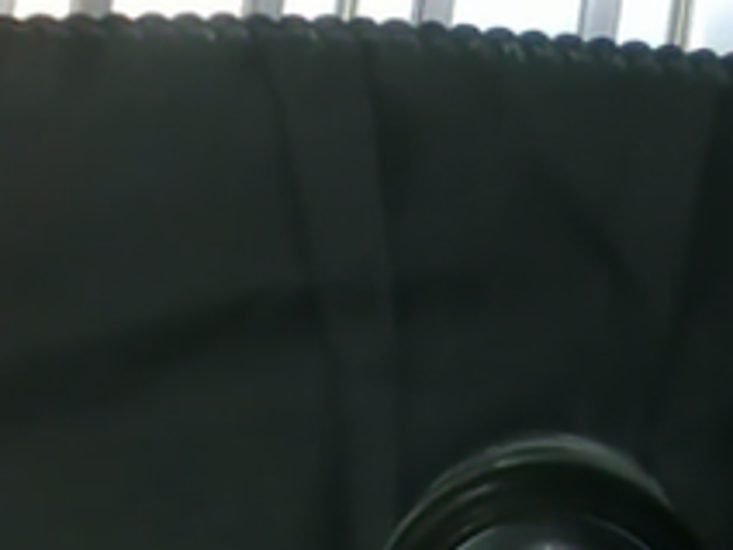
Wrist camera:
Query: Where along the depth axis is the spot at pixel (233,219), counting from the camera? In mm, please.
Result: about 365 mm
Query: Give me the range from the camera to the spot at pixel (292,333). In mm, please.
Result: about 364 mm
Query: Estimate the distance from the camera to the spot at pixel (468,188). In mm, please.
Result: about 360 mm
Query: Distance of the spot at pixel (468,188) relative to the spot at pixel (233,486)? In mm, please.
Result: about 86 mm
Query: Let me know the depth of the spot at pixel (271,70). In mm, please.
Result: about 365 mm
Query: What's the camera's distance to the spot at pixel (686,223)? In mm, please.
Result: about 355 mm
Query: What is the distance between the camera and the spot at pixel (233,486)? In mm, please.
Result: about 365 mm
